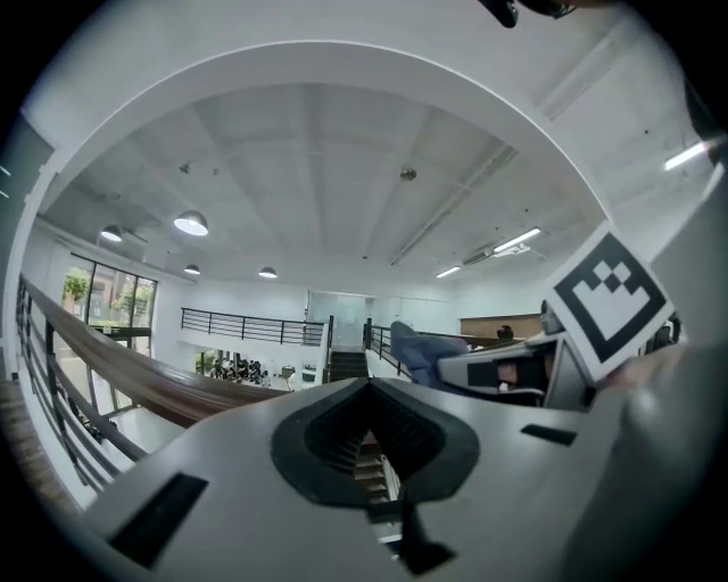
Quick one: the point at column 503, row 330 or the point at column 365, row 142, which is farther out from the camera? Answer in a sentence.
It's the point at column 503, row 330.
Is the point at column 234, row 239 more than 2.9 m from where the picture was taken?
yes
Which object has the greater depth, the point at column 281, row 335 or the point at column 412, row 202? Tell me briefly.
the point at column 281, row 335
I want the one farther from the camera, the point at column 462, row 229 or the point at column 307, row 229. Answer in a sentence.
The point at column 307, row 229 is deeper.
